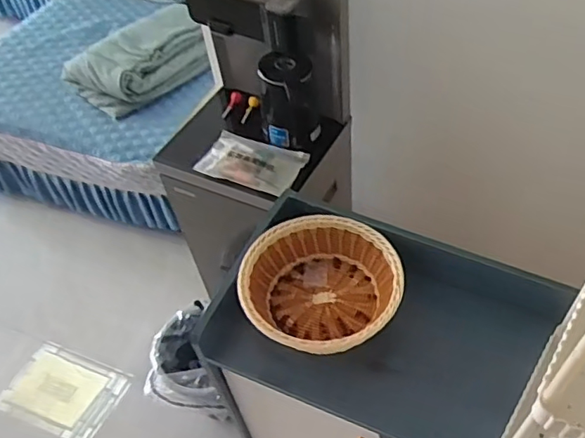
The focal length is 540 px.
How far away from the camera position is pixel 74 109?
207.1 cm

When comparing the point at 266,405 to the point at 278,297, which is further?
the point at 266,405

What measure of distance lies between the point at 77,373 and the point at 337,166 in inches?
45.64

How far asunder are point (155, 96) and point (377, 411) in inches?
61.06

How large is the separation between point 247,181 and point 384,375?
525 millimetres

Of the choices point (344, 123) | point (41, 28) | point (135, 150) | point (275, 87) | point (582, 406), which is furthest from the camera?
point (41, 28)

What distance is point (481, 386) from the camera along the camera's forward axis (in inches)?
30.55

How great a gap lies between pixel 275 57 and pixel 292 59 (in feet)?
0.154

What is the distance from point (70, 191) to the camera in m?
2.278

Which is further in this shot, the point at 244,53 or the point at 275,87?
the point at 244,53

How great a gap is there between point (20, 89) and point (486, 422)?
6.901ft

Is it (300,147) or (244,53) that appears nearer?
(300,147)

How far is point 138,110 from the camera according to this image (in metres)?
1.987

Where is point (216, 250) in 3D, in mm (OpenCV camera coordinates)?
(-214, 106, 1699)

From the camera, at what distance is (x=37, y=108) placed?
2142 mm

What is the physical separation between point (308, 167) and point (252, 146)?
128 mm

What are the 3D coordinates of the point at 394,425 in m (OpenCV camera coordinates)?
(0.160, 0.326, 0.801)

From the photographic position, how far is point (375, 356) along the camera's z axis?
838 mm

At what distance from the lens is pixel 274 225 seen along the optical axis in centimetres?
89.6

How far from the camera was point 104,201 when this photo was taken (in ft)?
7.203

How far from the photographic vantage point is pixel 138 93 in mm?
2001

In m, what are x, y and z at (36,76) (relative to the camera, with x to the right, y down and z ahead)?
(-0.924, -0.508, 2.322)

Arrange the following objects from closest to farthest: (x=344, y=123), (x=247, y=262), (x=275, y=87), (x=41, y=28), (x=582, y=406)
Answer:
(x=582, y=406) < (x=247, y=262) < (x=275, y=87) < (x=344, y=123) < (x=41, y=28)
